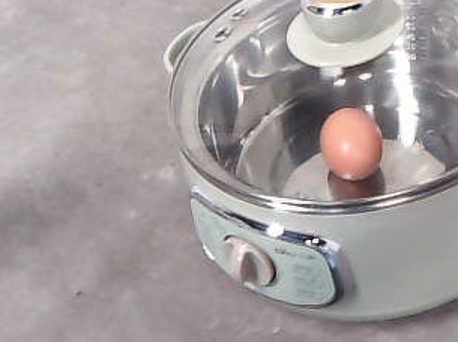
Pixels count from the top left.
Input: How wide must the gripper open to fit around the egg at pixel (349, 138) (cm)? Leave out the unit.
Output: 4
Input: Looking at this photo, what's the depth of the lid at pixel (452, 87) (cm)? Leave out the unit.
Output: 49
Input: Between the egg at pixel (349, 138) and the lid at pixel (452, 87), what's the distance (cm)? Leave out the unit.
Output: 9
